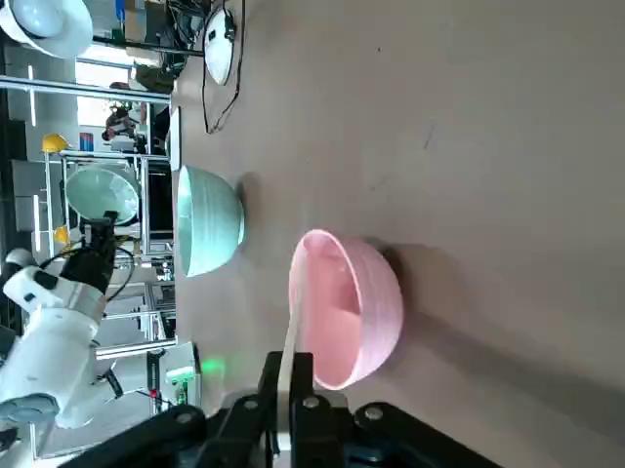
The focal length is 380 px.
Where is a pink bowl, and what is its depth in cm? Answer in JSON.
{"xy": [363, 343], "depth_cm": 23.5}
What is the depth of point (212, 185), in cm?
62.0
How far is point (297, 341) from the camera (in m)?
0.161
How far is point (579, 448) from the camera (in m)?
0.176
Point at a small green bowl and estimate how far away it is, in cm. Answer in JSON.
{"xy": [211, 221], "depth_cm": 60.0}
